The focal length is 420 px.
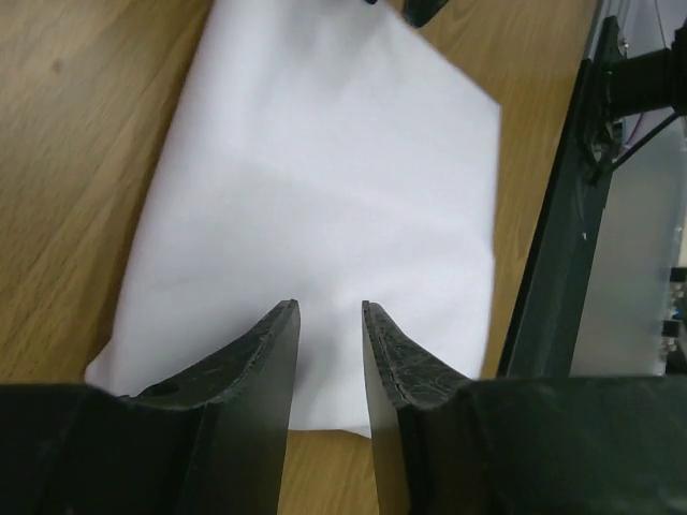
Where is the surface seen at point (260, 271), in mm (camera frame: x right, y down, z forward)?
(-32, 3, 157)

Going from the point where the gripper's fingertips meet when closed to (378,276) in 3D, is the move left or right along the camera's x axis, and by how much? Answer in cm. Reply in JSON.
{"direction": "right", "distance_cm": 2.1}

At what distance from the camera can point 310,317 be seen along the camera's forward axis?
17.2cm

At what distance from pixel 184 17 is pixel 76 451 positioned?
0.567ft

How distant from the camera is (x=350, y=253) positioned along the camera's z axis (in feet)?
0.607

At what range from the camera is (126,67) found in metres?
0.146

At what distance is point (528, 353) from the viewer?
0.367 meters

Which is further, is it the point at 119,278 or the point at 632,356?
the point at 632,356

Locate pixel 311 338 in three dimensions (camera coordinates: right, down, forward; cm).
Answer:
(-1.4, 3.1, 17.3)

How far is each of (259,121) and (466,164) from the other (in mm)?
139

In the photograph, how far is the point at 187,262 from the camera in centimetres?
14.0

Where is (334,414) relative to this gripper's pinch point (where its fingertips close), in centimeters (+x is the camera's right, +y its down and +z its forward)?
(0.1, 4.9, 3.0)

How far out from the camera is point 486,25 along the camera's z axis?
316 mm

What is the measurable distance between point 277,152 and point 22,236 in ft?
0.289

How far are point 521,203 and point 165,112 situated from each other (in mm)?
297

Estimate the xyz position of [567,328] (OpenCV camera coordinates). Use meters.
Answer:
(0.225, 0.066, 0.425)

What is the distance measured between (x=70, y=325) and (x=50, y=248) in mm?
26

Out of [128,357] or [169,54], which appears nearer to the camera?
[128,357]

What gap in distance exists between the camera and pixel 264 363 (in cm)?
9.0

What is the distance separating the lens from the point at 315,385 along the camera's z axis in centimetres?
17.4

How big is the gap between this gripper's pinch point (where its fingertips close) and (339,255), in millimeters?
37

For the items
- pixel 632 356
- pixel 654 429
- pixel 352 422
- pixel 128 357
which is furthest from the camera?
pixel 632 356

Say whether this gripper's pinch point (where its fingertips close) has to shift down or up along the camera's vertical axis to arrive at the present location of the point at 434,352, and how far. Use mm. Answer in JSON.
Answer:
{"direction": "down", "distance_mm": 28}

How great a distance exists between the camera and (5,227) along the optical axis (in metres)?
0.125

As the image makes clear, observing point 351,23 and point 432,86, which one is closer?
point 351,23

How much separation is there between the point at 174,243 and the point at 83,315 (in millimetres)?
39

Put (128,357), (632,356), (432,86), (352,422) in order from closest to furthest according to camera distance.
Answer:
(128,357)
(352,422)
(432,86)
(632,356)
